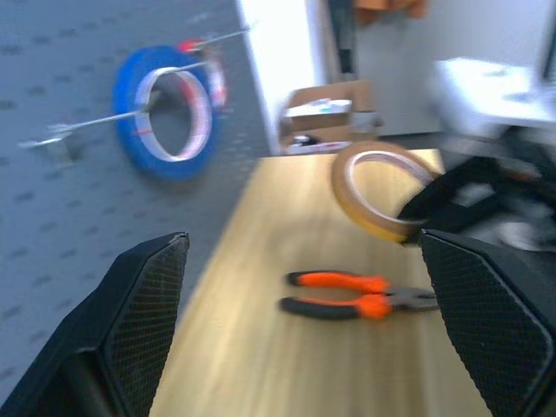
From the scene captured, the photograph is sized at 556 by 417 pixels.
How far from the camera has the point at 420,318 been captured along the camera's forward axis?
0.984 ft

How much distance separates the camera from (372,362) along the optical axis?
27.8 centimetres

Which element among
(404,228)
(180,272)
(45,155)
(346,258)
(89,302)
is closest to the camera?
(89,302)

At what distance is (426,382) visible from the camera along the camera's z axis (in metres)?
0.258

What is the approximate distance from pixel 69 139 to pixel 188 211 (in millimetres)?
148

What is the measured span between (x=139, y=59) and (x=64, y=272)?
0.175 meters

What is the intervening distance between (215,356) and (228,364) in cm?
1.5

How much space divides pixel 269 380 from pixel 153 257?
24.2 centimetres

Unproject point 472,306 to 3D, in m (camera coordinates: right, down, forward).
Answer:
(0.044, 0.022, 0.078)

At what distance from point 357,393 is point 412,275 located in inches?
5.08

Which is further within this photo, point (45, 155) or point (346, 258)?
point (346, 258)

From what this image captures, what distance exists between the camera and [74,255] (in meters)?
0.227

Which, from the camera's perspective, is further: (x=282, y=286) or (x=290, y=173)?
(x=290, y=173)

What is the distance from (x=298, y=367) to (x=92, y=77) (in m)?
0.275

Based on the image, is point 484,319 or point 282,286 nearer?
point 484,319

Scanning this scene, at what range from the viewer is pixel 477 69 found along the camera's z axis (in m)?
0.167

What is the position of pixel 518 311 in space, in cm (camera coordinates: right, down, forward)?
(4.5, 1.9, 6.3)

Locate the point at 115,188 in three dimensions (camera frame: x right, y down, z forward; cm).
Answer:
(-12.4, -1.7, 26.1)

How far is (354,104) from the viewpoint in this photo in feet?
3.236

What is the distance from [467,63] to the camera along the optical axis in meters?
0.170

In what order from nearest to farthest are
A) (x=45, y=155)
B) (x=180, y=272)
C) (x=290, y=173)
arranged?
(x=180, y=272), (x=45, y=155), (x=290, y=173)

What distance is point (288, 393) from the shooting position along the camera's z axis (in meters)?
0.271

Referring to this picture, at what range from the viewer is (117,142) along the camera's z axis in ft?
0.862
